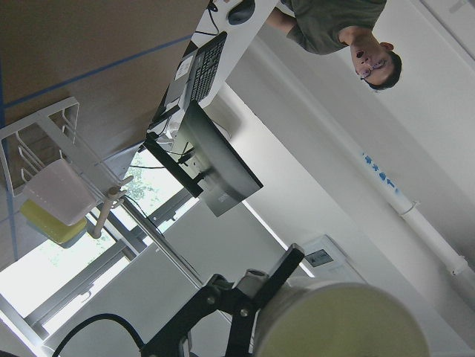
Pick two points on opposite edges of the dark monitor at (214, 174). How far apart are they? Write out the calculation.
Actual span ~ 30.8 cm
Endpoints: (178, 131), (237, 203)
Span in pixels = sqrt((237 - 178)**2 + (203 - 131)**2) = 93 px
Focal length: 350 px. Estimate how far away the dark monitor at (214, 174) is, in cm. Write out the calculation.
Distance from the camera = focal length * actual span / span in pixels = 350 * 30.8 / 93 = 115.9 cm
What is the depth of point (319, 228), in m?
2.574
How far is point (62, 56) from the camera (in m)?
0.467
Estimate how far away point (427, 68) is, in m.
2.212
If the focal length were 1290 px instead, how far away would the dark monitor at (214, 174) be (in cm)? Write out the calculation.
Distance from the camera = focal length * actual span / span in pixels = 1290 * 30.8 / 93 = 427.2 cm
